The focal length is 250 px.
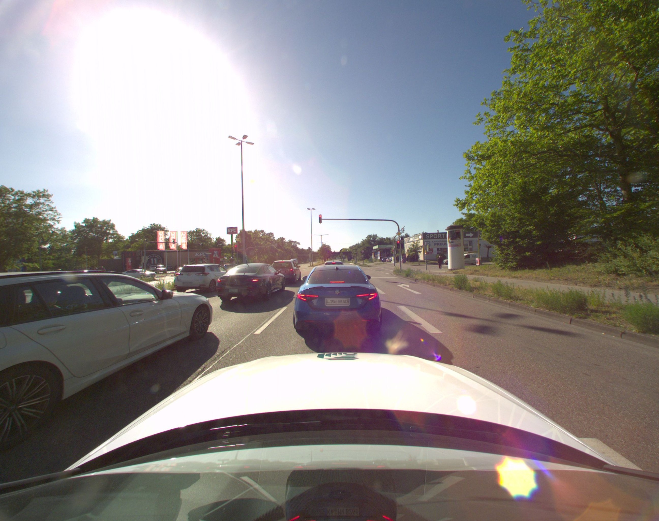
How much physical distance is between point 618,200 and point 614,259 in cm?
333

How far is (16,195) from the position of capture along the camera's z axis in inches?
806

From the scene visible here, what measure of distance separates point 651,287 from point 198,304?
1312 centimetres

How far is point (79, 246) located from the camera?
7302 centimetres

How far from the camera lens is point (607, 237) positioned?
34.4 feet

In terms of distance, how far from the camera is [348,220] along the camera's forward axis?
2487 cm

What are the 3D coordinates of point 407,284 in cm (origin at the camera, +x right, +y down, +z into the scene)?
(448, 153, 1505)

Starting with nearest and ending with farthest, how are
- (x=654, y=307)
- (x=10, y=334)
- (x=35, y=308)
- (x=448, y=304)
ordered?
(x=10, y=334)
(x=35, y=308)
(x=654, y=307)
(x=448, y=304)

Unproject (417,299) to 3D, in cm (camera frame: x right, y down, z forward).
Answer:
(315, 151, 932)

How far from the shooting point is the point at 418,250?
53138mm

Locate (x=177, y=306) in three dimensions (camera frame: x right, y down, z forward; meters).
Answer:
(-2.69, 0.80, 4.23)

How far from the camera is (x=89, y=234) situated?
74.8m

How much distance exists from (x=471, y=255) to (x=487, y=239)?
25152 mm

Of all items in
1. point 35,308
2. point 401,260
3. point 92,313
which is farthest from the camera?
point 401,260

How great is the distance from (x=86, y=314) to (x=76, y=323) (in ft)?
0.56

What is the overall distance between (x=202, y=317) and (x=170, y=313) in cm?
116

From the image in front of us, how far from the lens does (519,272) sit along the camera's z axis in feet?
46.1

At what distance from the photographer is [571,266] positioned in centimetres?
1200

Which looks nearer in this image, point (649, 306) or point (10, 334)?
point (10, 334)

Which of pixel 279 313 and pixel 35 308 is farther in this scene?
pixel 279 313

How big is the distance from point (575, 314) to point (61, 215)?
35.8 m

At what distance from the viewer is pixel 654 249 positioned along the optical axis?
8.49 meters

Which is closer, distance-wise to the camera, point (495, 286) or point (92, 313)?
point (92, 313)
